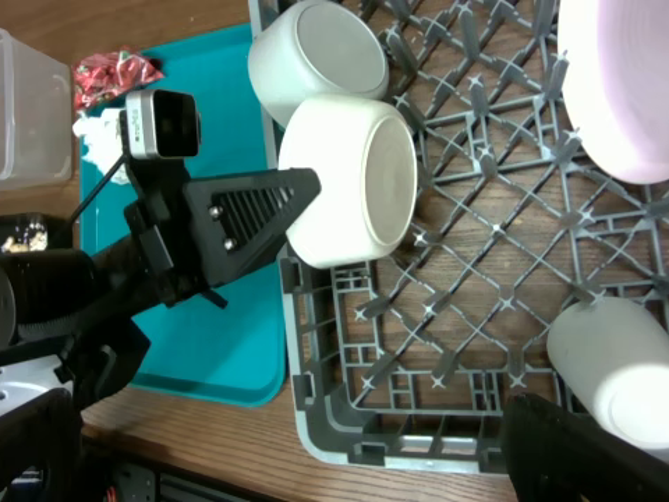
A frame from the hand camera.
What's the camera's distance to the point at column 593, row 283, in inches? About 14.6 in.
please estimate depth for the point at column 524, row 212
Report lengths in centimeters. About 39.4 cm.
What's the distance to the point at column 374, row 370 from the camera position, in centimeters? About 41.9 cm.
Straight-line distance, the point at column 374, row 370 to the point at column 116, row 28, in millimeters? About 536 mm.
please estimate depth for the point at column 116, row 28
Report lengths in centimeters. About 56.5 cm.
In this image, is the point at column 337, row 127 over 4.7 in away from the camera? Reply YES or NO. YES.
